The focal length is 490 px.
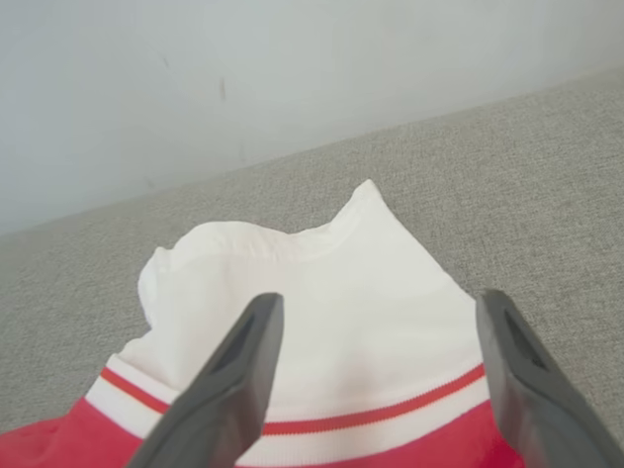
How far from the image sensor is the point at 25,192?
20.97 inches

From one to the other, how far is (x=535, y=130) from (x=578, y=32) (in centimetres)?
19.1

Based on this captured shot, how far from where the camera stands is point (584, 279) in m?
0.159

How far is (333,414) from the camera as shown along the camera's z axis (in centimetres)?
15.3

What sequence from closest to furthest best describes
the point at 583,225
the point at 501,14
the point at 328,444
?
the point at 328,444
the point at 583,225
the point at 501,14

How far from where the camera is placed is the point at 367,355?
0.540 ft

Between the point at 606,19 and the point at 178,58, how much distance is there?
0.343 meters

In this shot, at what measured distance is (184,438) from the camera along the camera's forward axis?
7.5 centimetres

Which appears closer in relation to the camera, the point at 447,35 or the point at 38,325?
the point at 38,325

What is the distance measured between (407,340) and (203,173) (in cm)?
37.1

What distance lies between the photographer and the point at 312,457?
5.68 inches

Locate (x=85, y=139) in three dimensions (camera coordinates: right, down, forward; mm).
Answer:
(-201, -84, 489)

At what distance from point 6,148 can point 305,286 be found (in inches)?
16.35

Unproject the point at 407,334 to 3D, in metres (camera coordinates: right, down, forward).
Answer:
(0.033, 0.035, 0.164)

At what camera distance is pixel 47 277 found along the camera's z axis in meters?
0.315

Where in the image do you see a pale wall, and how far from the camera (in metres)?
(257,48), 0.419 metres

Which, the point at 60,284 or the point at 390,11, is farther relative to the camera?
the point at 390,11

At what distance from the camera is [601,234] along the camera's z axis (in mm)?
170
